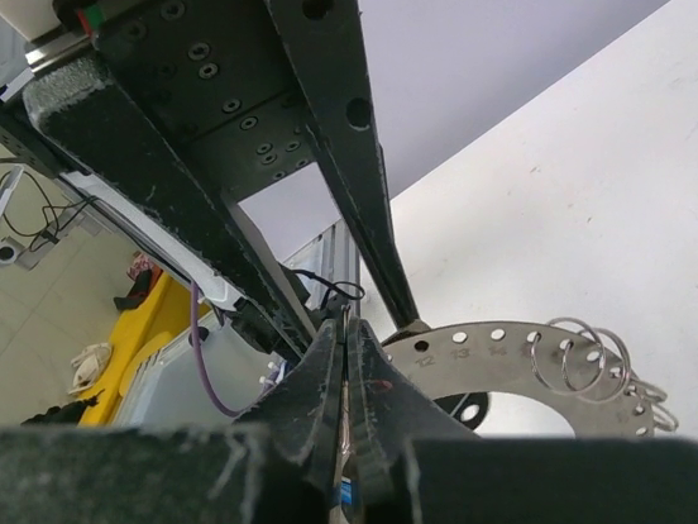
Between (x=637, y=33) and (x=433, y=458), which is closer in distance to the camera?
(x=433, y=458)

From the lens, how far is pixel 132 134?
0.429 ft

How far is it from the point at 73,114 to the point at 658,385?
0.365m

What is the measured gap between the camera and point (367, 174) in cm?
15.6

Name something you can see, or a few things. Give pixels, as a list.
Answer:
- keyring (497, 346)

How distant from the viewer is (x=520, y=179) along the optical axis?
0.621 metres

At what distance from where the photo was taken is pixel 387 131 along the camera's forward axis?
801 millimetres

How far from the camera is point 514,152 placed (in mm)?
669

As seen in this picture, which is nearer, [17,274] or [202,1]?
[202,1]

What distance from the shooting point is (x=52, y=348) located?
2.885 metres

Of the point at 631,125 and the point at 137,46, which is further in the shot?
the point at 631,125

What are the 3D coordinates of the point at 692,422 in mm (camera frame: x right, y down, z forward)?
(205, 95, 321)

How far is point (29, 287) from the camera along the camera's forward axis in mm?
2949

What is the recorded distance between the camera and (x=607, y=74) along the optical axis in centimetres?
64.4

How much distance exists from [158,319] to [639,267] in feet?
9.248

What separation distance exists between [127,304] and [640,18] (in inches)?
127.26

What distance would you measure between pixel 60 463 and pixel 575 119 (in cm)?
67.9

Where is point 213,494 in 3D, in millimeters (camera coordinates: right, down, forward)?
(-8, 13, 31)
